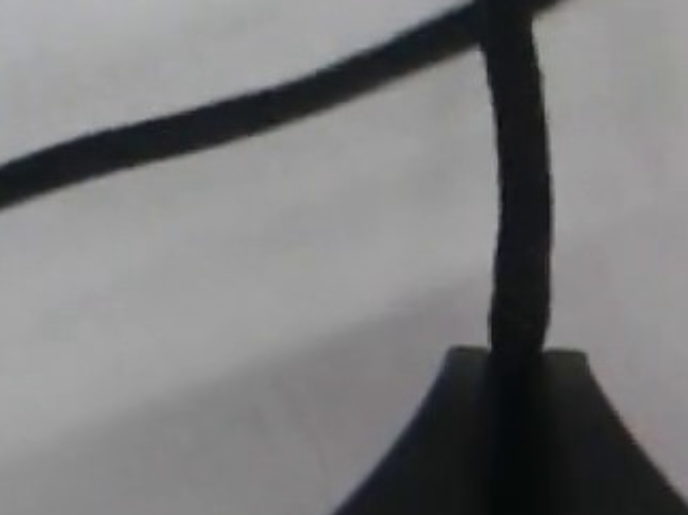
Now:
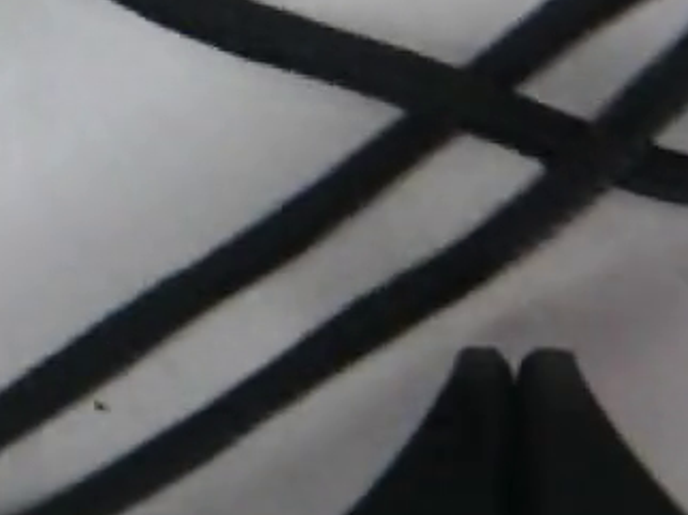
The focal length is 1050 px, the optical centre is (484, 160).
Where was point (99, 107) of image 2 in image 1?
out of view
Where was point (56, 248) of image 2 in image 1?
out of view
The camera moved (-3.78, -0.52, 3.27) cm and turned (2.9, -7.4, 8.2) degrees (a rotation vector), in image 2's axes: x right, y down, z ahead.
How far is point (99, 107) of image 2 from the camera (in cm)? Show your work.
Same point in image 1: out of view, so can't triangulate
Estimated depth: about 13.0 cm
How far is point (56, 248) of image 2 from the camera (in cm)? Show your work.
Same point in image 1: out of view, so can't triangulate
Estimated depth: about 13.2 cm
